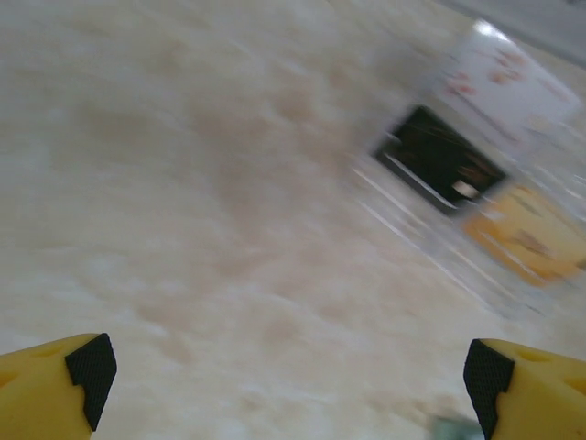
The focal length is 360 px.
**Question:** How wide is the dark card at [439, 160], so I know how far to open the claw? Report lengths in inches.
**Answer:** Roughly 2.0 inches.

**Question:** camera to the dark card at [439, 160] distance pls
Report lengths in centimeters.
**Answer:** Close to 27.3 centimeters.

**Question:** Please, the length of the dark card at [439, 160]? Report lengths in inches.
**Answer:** Estimated 3.4 inches.

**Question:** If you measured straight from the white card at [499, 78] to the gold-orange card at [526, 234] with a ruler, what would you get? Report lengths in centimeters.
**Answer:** About 12.1 centimeters.

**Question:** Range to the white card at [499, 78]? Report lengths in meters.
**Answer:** It's 0.254 meters away.

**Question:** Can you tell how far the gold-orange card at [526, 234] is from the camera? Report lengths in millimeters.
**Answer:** Roughly 281 millimeters.

